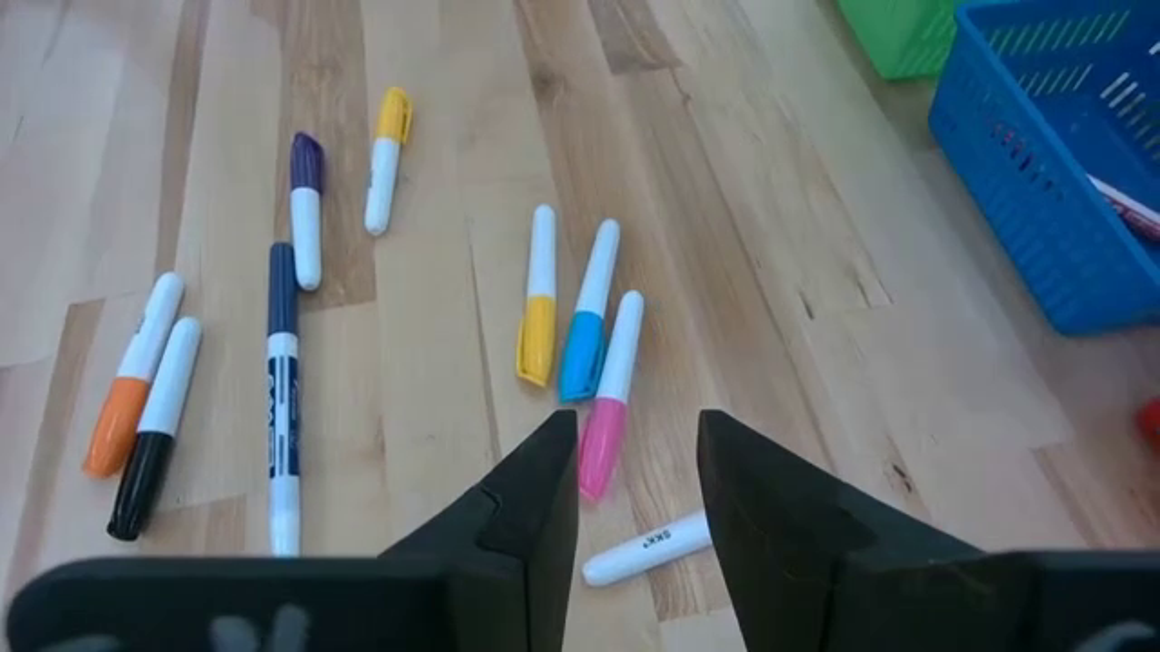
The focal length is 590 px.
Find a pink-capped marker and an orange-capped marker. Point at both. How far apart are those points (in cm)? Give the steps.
Pink-capped marker: pixel (609, 408), depth ~ 22.0 cm
Orange-capped marker: pixel (115, 431), depth ~ 21.9 cm
Gap in the image plane ~ 18.6 cm
Depth gap = 22.0 - 21.9 = 0.1 cm
Straight-line distance = sqrt(gap in the image plane**2 + depth gap**2) = sqrt(18.6**2 + 0.1**2) = 18.6 cm
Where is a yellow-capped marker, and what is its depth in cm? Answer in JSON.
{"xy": [392, 133], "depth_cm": 28.7}
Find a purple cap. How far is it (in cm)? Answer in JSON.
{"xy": [309, 151], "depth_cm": 28.2}
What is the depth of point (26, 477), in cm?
22.1
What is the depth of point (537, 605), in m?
0.07
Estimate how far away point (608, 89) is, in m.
0.31
